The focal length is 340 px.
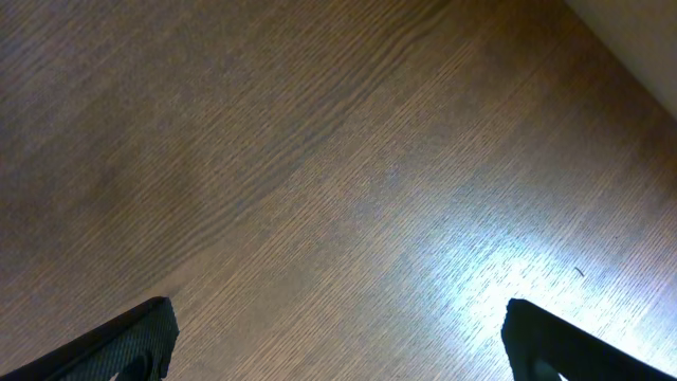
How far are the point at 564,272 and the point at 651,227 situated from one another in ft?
0.288

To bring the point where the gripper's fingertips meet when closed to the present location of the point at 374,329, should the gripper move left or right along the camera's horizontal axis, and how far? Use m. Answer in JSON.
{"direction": "right", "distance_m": 0.029}

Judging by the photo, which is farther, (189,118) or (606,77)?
(606,77)

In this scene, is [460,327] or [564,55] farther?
[564,55]

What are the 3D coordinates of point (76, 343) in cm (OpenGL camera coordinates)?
(-5.1, -3.0, -6.7)

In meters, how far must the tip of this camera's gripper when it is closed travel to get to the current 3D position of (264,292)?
0.162

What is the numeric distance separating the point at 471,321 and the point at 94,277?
0.891ft

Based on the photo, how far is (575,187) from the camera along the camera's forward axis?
276 millimetres

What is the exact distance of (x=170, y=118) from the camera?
0.793 ft

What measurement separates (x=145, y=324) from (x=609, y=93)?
359 mm

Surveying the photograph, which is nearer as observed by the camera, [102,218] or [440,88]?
[102,218]

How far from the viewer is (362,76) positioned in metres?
0.259

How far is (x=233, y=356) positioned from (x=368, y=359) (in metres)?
0.097

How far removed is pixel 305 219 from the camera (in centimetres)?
24.9

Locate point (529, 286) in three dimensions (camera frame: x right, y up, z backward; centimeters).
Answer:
(15.2, -7.6, -26.7)

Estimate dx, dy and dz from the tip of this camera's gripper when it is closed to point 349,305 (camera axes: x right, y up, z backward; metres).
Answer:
(0.011, -0.050, -0.155)

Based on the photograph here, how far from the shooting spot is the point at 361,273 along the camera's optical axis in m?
0.252

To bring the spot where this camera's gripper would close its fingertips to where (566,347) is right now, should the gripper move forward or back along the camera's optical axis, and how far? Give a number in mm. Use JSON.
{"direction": "back", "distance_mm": 26}

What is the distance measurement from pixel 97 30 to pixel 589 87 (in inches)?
15.01

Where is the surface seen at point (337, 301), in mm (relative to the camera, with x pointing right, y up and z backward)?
(2, -81, -249)

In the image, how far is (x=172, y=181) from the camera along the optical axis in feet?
0.787

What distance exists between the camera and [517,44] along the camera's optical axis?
0.906ft

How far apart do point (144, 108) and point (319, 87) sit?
0.411ft

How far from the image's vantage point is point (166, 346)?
92 mm

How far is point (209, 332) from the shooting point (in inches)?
9.38
